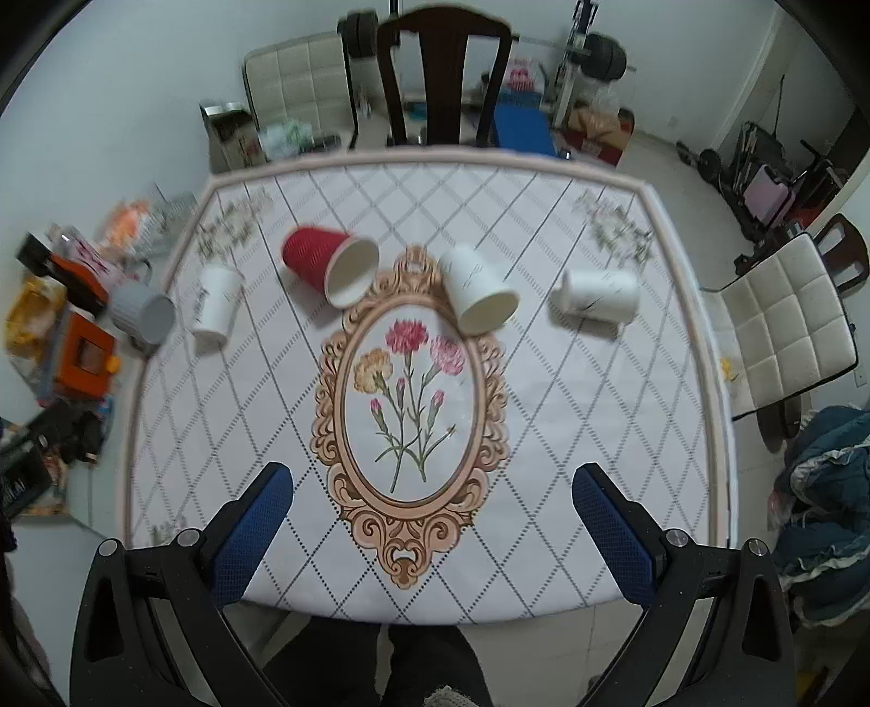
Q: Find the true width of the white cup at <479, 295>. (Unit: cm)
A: 6.4 cm, roughly.
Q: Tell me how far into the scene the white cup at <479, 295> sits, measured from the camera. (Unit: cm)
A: Around 33.8 cm.
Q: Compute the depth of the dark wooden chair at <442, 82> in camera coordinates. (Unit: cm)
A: The dark wooden chair at <442, 82> sits about 80.2 cm away.
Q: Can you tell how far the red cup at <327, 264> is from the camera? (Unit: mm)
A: Maybe 337 mm.
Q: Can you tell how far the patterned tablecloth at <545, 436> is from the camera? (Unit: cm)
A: It's roughly 35.8 cm from the lens.
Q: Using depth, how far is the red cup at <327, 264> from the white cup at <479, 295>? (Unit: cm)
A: I'd say 16.6 cm.
